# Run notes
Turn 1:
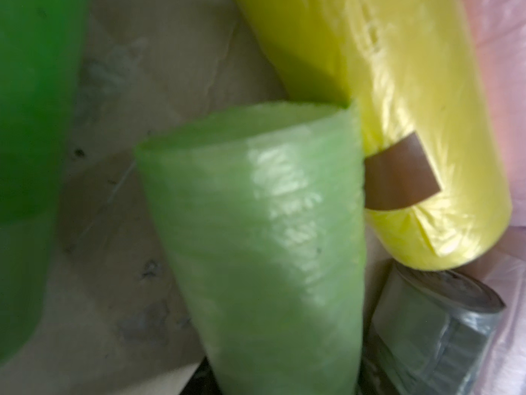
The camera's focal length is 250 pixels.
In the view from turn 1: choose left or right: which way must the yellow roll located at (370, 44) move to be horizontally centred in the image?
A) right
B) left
B
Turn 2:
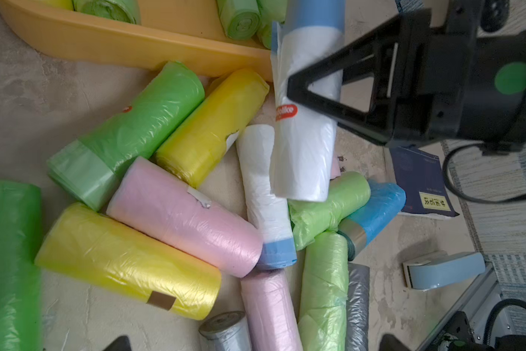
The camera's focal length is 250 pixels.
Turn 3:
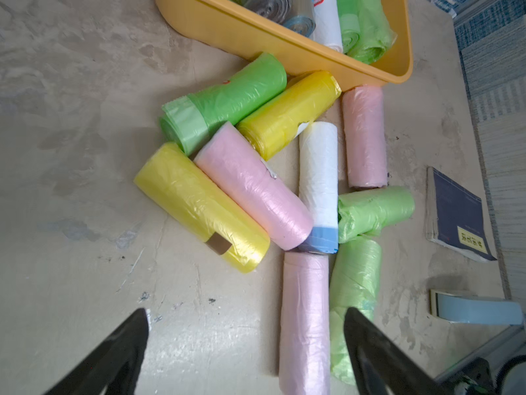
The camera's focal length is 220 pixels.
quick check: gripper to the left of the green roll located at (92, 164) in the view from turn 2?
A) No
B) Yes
A
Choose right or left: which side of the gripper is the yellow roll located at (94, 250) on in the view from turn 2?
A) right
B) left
B
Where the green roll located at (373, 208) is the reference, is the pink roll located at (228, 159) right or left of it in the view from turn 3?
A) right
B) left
B
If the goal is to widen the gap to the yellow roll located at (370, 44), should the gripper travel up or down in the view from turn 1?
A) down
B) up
A
